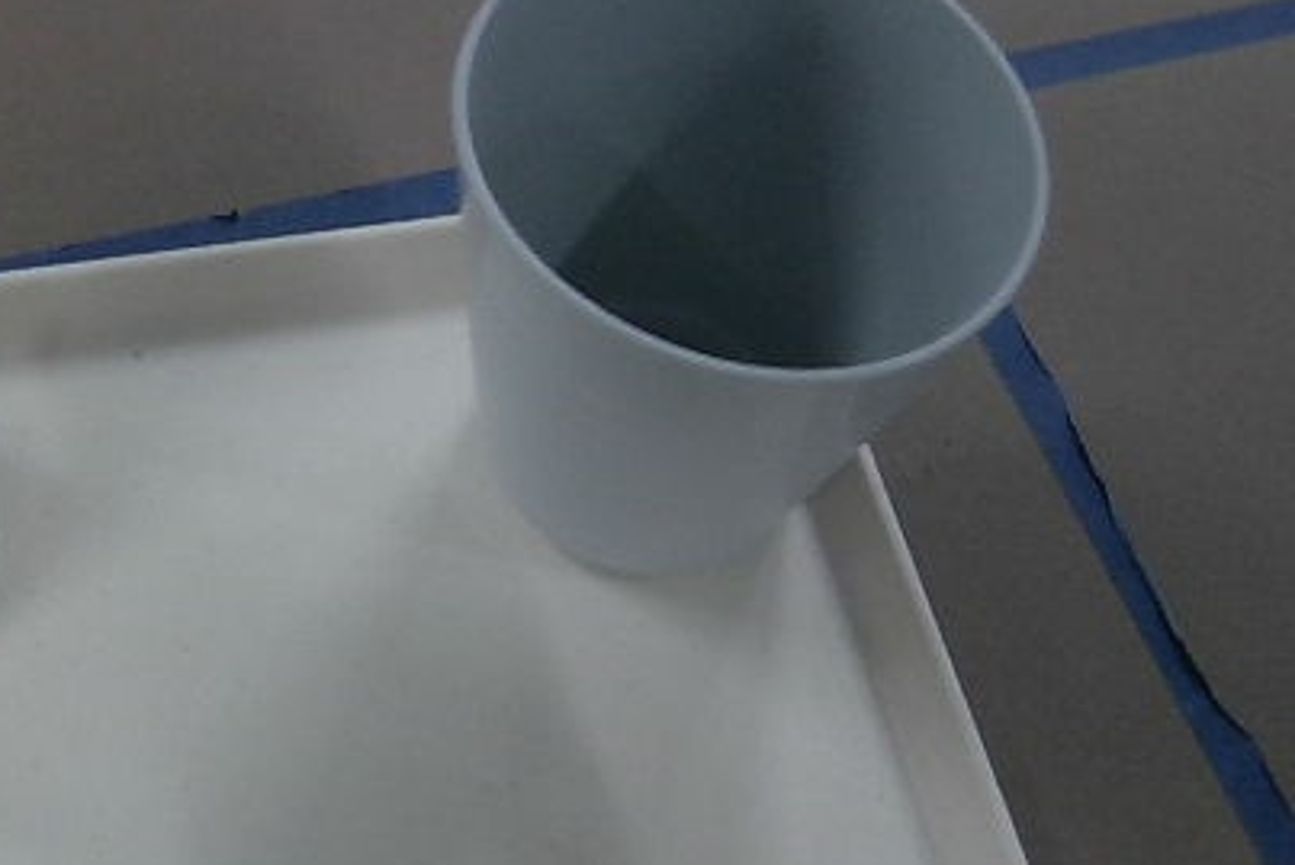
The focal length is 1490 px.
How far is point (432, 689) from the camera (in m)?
0.238
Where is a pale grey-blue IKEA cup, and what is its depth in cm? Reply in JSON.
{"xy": [756, 159], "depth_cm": 23.7}
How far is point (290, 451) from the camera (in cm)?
25.3
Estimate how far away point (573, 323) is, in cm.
17.7
